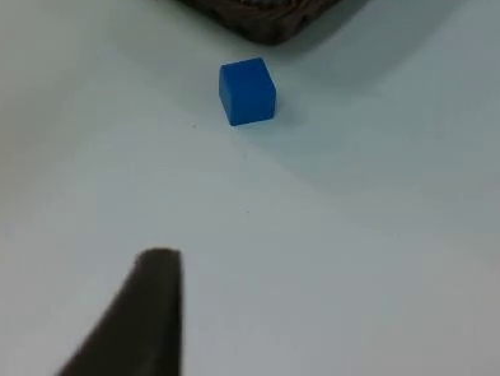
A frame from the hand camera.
Question: Can I get the width of the small blue block at (244, 82)? Roughly is fine.
Answer: Roughly 3 cm.

